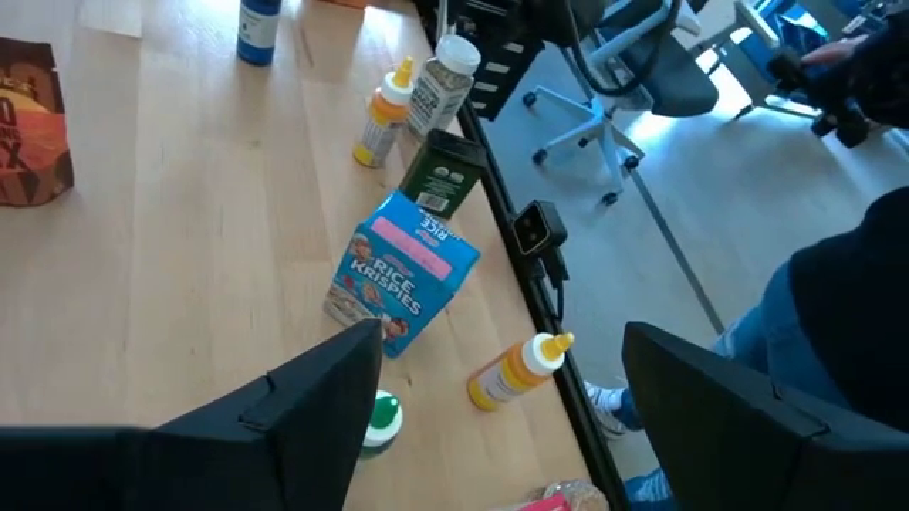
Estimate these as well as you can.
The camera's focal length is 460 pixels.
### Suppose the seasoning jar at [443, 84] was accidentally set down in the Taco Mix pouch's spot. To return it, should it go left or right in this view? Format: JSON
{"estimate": "right"}

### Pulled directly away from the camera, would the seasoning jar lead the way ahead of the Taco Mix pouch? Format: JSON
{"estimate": "yes"}

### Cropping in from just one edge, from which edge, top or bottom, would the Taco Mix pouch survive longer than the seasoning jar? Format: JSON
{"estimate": "top"}

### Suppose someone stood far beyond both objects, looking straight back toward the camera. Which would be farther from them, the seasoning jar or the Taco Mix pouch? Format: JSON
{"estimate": "the Taco Mix pouch"}

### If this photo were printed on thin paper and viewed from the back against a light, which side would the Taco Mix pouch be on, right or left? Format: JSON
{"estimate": "right"}

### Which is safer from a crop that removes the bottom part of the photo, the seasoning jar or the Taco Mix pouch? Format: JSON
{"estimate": "the seasoning jar"}

